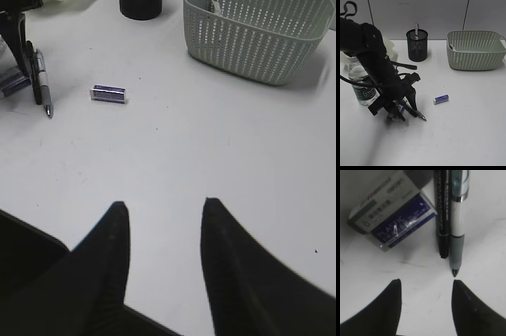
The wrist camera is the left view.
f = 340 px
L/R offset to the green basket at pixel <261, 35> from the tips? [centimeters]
right: 12.8cm
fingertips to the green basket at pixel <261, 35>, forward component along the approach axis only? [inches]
14.4in
